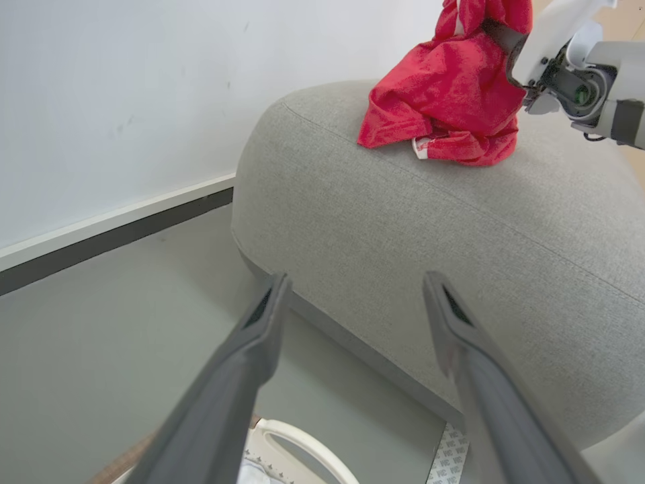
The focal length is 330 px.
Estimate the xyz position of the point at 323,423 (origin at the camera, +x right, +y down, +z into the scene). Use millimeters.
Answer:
(1, 248, 435)

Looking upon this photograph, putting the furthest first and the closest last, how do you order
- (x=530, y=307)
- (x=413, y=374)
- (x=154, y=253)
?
(x=154, y=253)
(x=413, y=374)
(x=530, y=307)

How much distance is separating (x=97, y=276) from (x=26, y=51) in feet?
1.026

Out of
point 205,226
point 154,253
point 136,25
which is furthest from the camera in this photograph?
point 205,226

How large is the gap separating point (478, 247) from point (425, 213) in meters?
0.061

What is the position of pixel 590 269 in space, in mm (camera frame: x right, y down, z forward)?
(248, 25, 278)

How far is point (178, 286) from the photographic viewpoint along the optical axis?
1.843 ft

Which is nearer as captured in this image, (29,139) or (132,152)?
(29,139)

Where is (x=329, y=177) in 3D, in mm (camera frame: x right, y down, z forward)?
(8, -72, 367)

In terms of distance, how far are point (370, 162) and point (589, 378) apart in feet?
0.993

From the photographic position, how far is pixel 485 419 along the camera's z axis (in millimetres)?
60

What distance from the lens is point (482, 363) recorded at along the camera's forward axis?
68mm

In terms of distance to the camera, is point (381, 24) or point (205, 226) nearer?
point (205, 226)

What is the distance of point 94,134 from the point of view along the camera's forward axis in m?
0.477

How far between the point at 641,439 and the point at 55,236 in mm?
1035

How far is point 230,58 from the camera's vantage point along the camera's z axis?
0.585m

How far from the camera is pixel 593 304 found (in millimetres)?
272

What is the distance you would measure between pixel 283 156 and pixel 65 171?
0.317 metres

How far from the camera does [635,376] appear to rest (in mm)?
267

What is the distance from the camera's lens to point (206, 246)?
0.652 metres

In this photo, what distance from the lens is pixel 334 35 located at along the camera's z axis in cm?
76.2

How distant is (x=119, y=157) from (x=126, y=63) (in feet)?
0.445

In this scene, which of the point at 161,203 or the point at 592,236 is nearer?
the point at 592,236
